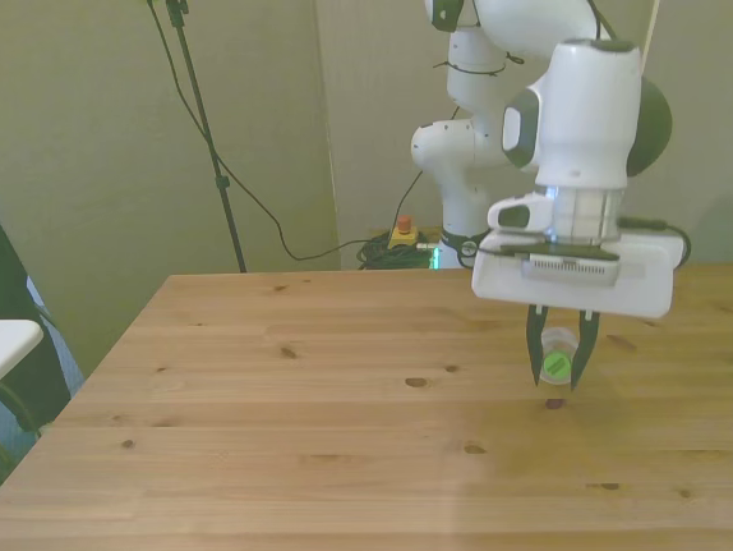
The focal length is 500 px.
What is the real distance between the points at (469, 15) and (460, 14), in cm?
1.4
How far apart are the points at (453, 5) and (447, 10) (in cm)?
1.7
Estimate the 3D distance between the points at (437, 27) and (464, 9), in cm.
5.3
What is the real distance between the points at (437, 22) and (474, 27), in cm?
6.1
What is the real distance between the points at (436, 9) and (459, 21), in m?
0.041
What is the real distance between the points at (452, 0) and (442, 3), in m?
0.018
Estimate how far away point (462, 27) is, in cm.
80.3
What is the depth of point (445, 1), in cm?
76.0
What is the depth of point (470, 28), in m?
0.806
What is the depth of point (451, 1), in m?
0.756
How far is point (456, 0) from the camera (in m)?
0.747
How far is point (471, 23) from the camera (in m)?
0.793
